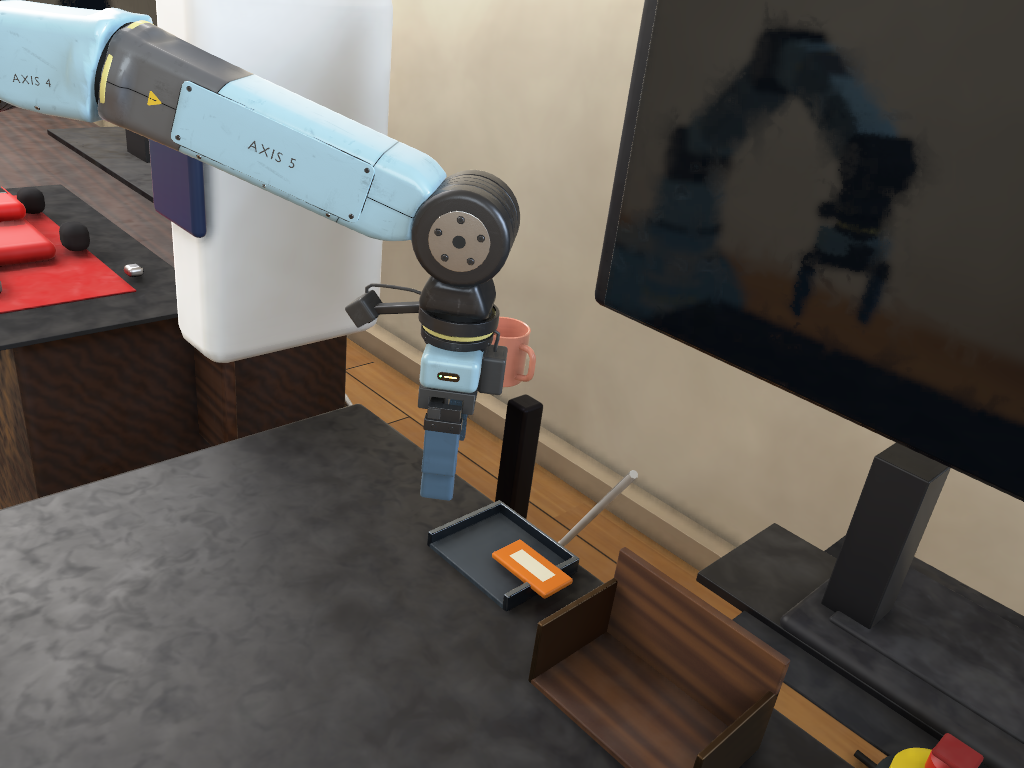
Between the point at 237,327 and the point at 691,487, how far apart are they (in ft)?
4.641

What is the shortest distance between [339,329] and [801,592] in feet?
2.533

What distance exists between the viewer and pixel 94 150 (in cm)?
213.7

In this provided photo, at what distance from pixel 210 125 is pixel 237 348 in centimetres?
60.5

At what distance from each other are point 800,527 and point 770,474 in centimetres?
14.3

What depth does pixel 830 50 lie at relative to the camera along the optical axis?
32.36 inches

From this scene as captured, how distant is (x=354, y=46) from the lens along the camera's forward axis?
1.145 metres

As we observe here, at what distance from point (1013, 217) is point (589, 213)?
159.5cm

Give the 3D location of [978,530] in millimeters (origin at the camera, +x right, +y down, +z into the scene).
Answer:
(956, 300, 1727)

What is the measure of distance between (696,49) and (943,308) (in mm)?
383

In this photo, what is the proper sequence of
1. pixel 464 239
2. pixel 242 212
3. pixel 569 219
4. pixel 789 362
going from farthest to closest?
pixel 569 219, pixel 242 212, pixel 789 362, pixel 464 239

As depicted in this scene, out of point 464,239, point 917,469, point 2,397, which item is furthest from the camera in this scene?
point 2,397

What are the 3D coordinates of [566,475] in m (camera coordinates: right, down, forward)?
(0.162, 0.272, 2.502)

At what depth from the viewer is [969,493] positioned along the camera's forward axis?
1.722 metres

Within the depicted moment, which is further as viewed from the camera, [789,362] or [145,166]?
[145,166]

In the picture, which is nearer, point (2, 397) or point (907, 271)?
point (907, 271)

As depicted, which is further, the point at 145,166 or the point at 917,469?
the point at 145,166

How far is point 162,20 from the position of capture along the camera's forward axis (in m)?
1.050

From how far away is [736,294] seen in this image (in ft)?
3.163

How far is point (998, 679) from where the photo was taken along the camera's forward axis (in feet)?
2.953

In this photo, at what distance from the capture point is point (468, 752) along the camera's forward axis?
0.781 m

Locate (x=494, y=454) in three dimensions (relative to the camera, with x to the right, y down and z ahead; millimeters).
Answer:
(-54, 218, 2609)

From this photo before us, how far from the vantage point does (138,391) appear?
4.745 ft
